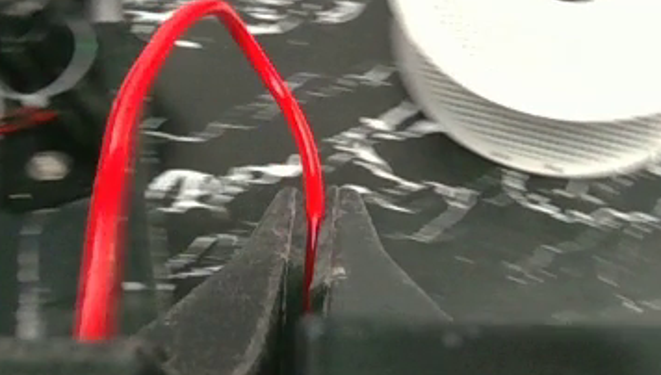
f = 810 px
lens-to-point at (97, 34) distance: 53 cm
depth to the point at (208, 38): 52 cm
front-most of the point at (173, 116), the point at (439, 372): The point at (439, 372)
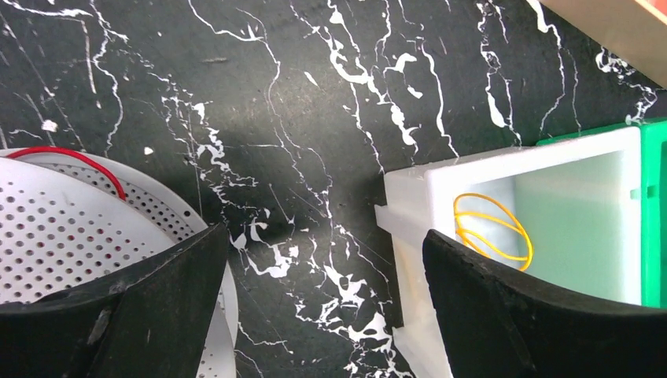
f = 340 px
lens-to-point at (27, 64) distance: 17 cm
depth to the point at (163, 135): 19 cm
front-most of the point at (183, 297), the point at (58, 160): The point at (183, 297)
